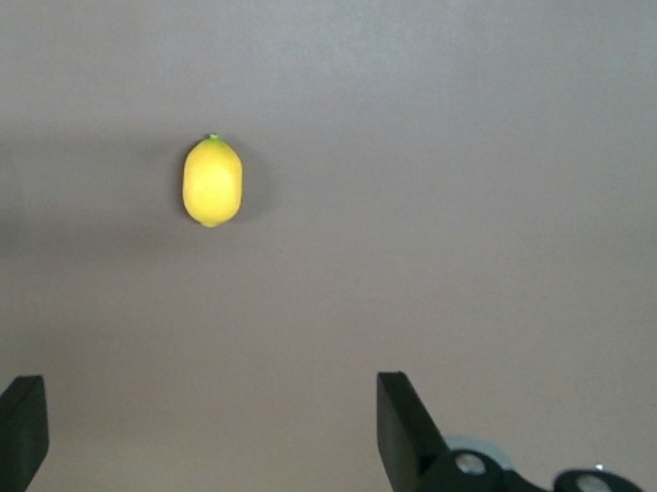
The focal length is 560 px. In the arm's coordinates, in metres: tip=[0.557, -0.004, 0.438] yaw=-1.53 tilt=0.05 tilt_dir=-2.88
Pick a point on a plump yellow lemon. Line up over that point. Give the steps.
Plump yellow lemon: pixel (212, 177)
Going straight down, the gripper lands at: (230, 172)
Gap right in the picture ≈ -0.017 m
Gap up in the picture ≈ -0.004 m
Picture right, in the arm's axes = (cos(yaw), sin(yaw)) = (cos(-1.53), sin(-1.53)) = (0.041, -0.999)
Picture up, in the arm's axes = (-sin(yaw), cos(yaw)) = (0.999, 0.041)
Move = gap right × picture right + gap up × picture up = -0.017 × (0.041, -0.999) + (-0.004) × (0.999, 0.041) = (-0.005, 0.017) m
New position = tip + move = (0.557, -0.004) + (-0.005, 0.017) = (0.552, 0.013) m
Length of the move = √((-0.005)² + 0.017²) = 0.018 m
Lined up to begin with (within 0.02 m)? 0.018 < 0.02, so yes
